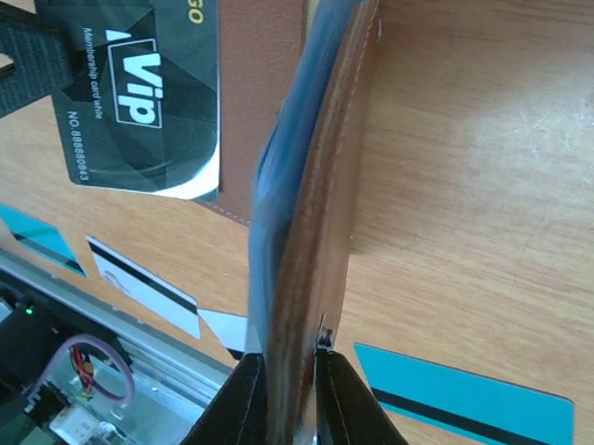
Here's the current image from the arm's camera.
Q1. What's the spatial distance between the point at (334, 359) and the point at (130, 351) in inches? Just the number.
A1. 14.6

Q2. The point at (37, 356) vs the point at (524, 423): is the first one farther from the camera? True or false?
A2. True.

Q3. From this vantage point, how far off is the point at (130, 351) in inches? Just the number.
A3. 16.2

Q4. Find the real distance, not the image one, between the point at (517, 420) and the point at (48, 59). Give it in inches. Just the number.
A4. 8.2

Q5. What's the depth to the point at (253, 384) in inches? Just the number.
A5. 3.1

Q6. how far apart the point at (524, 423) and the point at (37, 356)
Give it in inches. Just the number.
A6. 16.2

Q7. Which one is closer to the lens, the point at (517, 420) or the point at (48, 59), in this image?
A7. point at (48, 59)

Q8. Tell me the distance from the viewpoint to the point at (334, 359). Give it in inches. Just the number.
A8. 3.4

